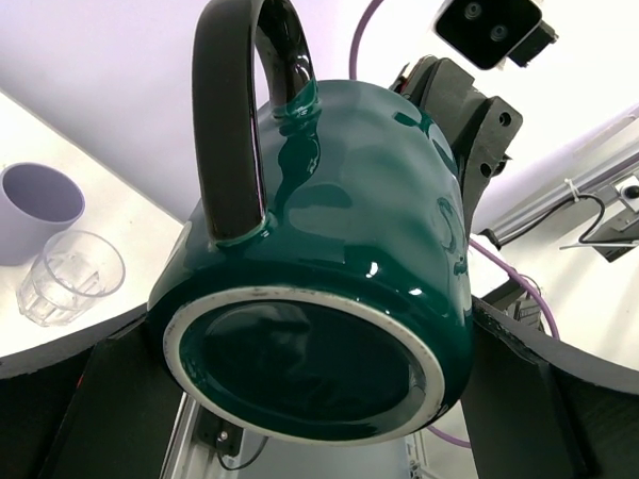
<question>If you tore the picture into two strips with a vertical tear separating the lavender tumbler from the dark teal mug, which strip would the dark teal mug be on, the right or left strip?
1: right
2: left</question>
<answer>1</answer>
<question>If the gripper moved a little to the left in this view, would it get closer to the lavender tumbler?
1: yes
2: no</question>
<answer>1</answer>
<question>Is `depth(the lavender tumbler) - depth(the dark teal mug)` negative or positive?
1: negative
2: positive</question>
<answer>2</answer>
